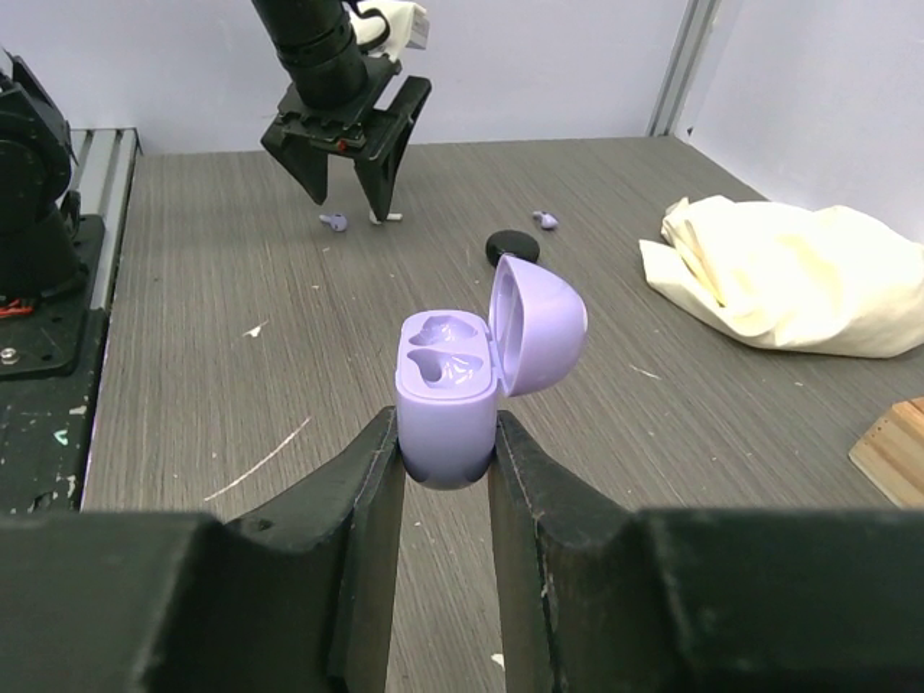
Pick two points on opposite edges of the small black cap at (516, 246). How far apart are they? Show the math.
Real size: about 4.7 cm
Edge pixels: (485, 249), (537, 244)
Size in the image = sqrt((537 - 485)^2 + (249 - 244)^2) = 52 px
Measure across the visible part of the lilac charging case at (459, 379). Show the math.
Real size: about 4.8 cm
Edge pixels: (400, 450), (549, 272)
Size in the image = sqrt((549 - 400)^2 + (450 - 272)^2) = 232 px
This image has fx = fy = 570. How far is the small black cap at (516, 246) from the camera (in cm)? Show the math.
Distance = focal length * real size / size in the image = 570 * 4.7 / 52 = 51.5 cm
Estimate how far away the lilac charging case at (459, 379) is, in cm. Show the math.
Distance = focal length * real size / size in the image = 570 * 4.8 / 232 = 11.8 cm
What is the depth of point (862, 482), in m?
0.37
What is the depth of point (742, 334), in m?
0.44
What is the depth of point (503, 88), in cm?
74.2
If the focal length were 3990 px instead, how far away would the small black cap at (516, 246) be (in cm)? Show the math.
Distance = focal length * real size / size in the image = 3990 * 4.7 / 52 = 360.6 cm
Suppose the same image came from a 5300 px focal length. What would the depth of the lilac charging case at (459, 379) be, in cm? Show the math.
Distance = focal length * real size / size in the image = 5300 * 4.8 / 232 = 109.7 cm
